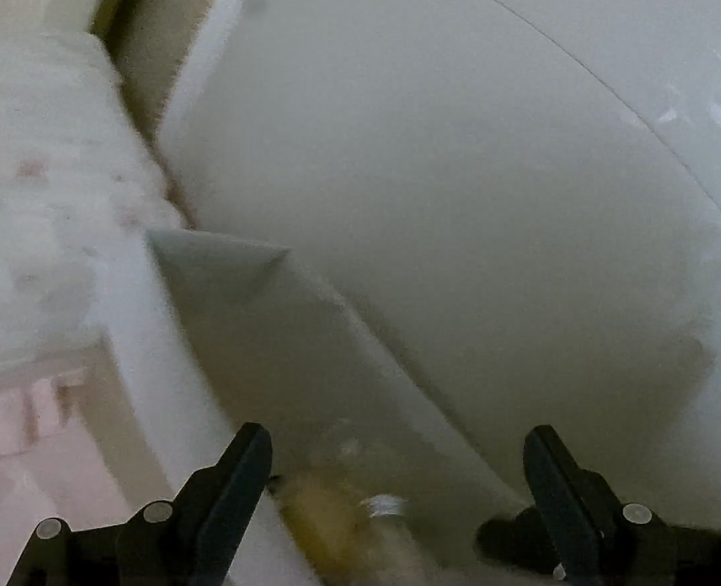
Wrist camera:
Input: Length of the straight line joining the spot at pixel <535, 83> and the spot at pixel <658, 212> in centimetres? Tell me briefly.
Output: Roughly 9.6 cm.
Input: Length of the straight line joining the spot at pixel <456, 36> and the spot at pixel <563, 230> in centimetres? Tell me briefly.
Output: Roughly 13.2 cm.
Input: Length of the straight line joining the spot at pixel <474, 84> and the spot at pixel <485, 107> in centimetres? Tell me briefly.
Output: Roughly 1.6 cm.
